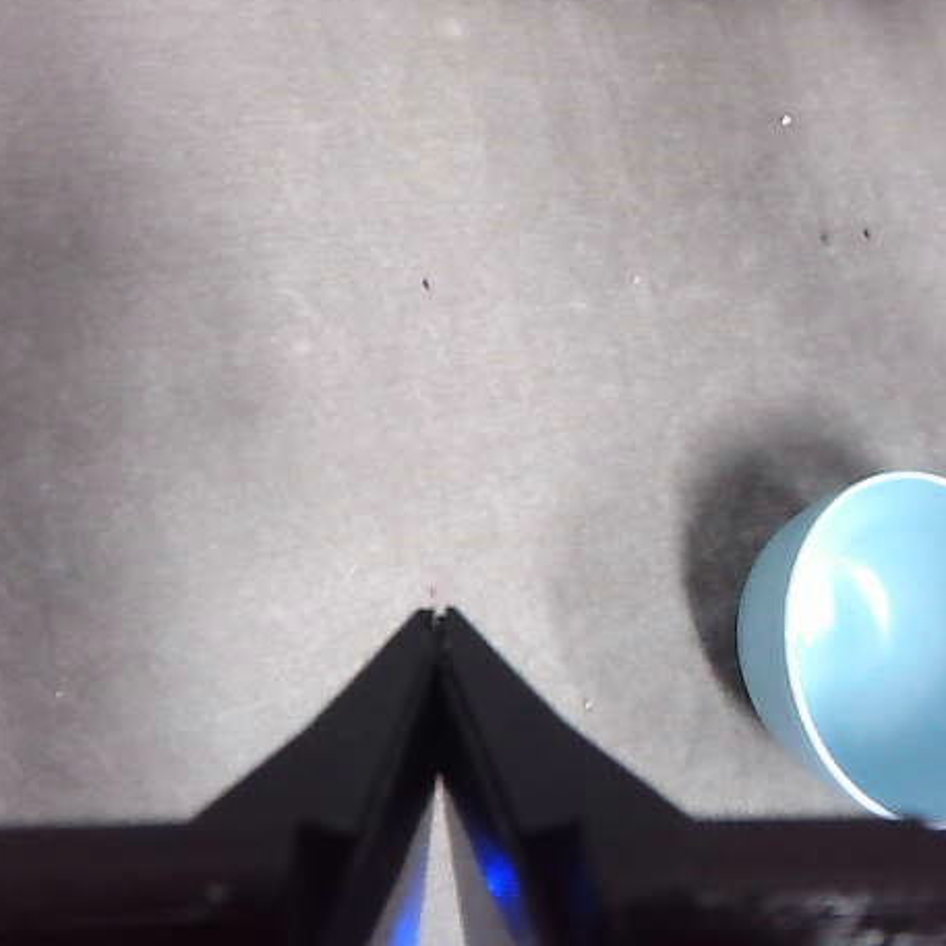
lateral correction for the blue bowl at (897, 646) - Right
the blue bowl at (897, 646) approach-axis distance ahead of gripper - 21 cm
